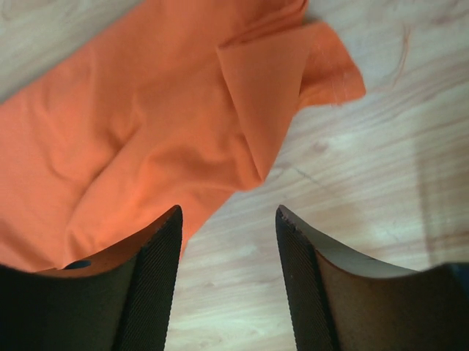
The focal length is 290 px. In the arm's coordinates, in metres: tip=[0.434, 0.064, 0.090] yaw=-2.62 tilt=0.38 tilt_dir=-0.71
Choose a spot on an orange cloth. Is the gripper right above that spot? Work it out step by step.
Orange cloth: pixel (170, 111)
Spot straight below the gripper: (241, 161)
Offset right in the picture ≈ -0.050 m
Offset up in the picture ≈ 0.033 m
Picture right, in the arm's axes = (cos(yaw), sin(yaw)) = (cos(-2.62), sin(-2.62)) = (-0.867, -0.498)
Picture up, in the arm's axes = (-sin(yaw), cos(yaw)) = (0.498, -0.867)
Move = offset right × picture right + offset up × picture up = -0.050 × (-0.867, -0.498) + 0.033 × (0.498, -0.867) = (0.060, -0.004) m
Goal = tip + move = (0.434, 0.064) + (0.060, -0.004) = (0.494, 0.060) m
Distance to move = √(0.060² + (-0.004)²) = 0.060 m
Lined up (within 0.02 m)? 0.060 ≥ 0.02, so no
